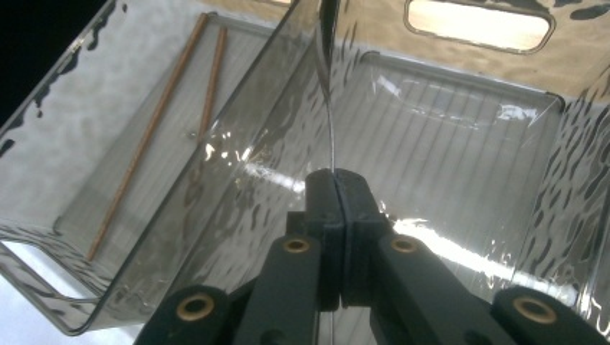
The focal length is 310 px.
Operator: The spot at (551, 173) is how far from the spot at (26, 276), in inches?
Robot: about 12.4 inches
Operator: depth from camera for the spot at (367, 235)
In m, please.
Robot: about 0.079 meters
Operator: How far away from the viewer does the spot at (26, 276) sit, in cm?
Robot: about 17.5 centimeters
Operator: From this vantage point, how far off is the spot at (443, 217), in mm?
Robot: about 200 millimeters
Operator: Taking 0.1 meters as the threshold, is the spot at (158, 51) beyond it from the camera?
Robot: yes
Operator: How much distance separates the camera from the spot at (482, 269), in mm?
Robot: about 185 millimeters
